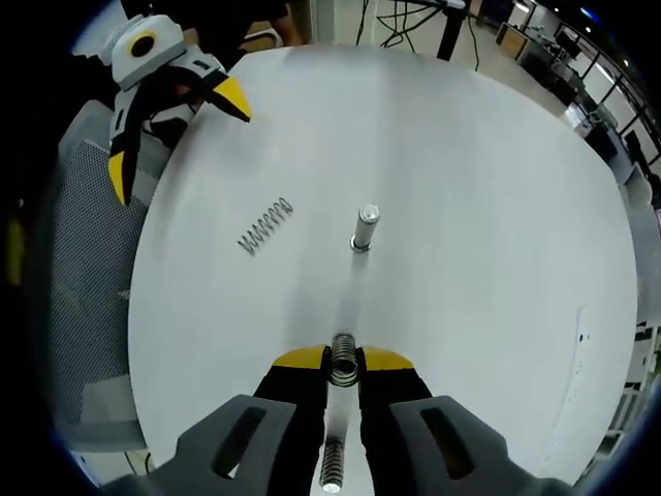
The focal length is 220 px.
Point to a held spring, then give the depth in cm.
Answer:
(343, 366), 10.2 cm

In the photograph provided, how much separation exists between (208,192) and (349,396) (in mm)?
228

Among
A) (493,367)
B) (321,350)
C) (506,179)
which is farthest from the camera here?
(506,179)

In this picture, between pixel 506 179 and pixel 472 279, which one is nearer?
pixel 472 279

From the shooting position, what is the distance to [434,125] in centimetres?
20.8

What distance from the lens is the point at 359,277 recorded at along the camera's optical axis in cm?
16.7

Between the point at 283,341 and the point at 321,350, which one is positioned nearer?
the point at 321,350

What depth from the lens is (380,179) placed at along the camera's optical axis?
188 mm

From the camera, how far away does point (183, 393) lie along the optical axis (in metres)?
0.140

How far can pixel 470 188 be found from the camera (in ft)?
0.612

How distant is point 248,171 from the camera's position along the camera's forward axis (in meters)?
0.193

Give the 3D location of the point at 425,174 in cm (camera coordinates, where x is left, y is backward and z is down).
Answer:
(-8.3, -19.0, -7.6)

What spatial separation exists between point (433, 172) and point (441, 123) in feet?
0.277

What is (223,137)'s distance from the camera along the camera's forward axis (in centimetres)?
20.7

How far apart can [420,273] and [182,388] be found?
0.247 m

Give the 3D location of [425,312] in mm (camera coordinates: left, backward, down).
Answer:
(-68, -159, 47)

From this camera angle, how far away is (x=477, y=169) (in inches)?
7.59

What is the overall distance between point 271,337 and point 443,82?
0.407m
